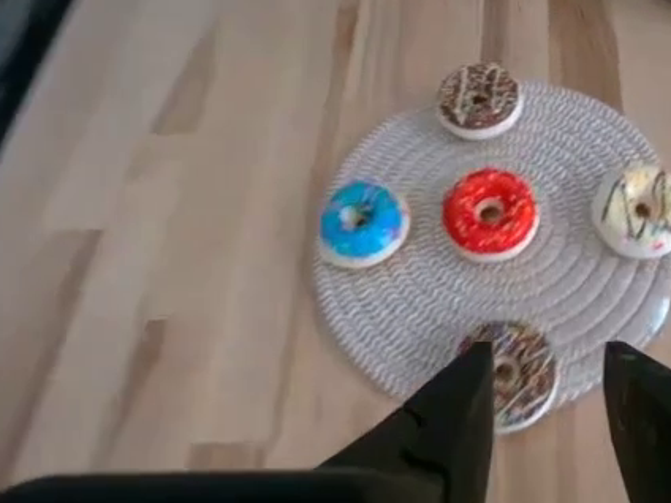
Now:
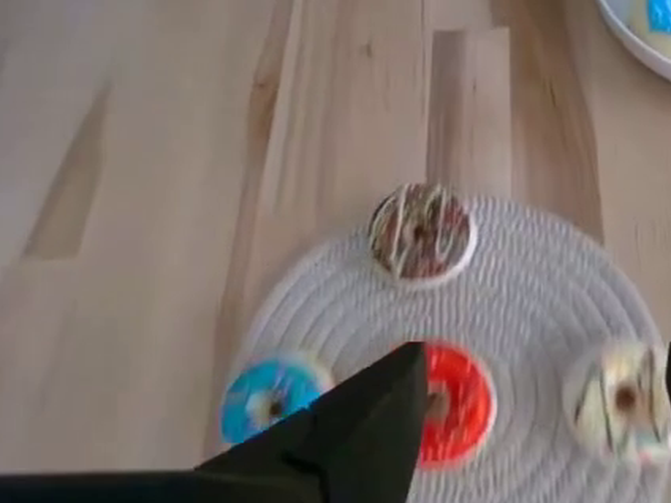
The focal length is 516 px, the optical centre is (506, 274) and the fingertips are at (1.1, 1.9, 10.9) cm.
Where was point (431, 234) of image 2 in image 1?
[487, 97]
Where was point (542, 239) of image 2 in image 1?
[574, 110]
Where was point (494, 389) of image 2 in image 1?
[537, 202]
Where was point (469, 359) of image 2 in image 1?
[517, 178]
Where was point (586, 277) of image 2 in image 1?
[610, 135]
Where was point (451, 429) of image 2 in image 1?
[506, 223]
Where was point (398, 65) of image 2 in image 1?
out of view
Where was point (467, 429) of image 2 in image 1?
[519, 222]
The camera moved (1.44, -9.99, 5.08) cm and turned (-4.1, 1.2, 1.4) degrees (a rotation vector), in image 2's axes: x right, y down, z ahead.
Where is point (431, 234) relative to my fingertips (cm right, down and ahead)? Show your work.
Same point in image 1: (487, 97)
Lens distortion: small
Without the rotation = (487, 97) rotated by (4.1, -1.2, -1.4) degrees = (471, 55)
Shift in y = 55 − 234 = -179 px
Pixels from centre = 55 − 274 = -219 px
Depth = (focal length × move down − pixels from centre × move ahead) ÷ shift = (516 × (-9.99) − (-219) × 5.08) ÷ (-179) = (-5154.84 − (-1112.52)) ÷ (-179) = -4042.32 ÷ (-179) = 22.6 cm
Right of the camera = (x − centre x) × depth ÷ focal length = (431 − 506) × 22.6 ÷ 516 = -3.3 cm
Down from the camera = (y − centre y) × depth ÷ focal length = (234 − 274) × 22.6 ÷ 516 = -1.8 cm
Offset = (right, down, depth) − fingertips = (-3.3, -1.8, 22.6) − (1.1, 1.9, 10.9) = (-4.4, -3.7, 11.7) cm
Between the fingers? no
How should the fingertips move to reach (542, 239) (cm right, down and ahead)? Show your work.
Same point in image 1: (574, 110)
Lens distortion: small
Without the rotation = (574, 110) rotated by (4.1, -1.2, -1.4) degrees = (560, 67)
Shift in y = 67 − 239 = -172 px
Pixels from centre = 67 − 274 = -207 px
Depth = (focal length × move down − pixels from centre × move ahead) ÷ shift = (516 × (-9.99) − (-207) × 5.08) ÷ (-172) = (-5154.84 − (-1051.56)) ÷ (-172) = -4103.28 ÷ (-172) = 23.9 cm
Right of the camera = (x − centre x) × depth ÷ focal length = (542 − 506) × 23.9 ÷ 516 = 1.7 cm
Down from the camera = (y − centre y) × depth ÷ focal length = (239 − 274) × 23.9 ÷ 516 = -1.6 cm
Offset = (right, down, depth) − fingertips = (1.7, -1.6, 23.9) − (1.1, 1.9, 10.9) = (0.6, -3.5, 13.0) cm
Between the fingers? no
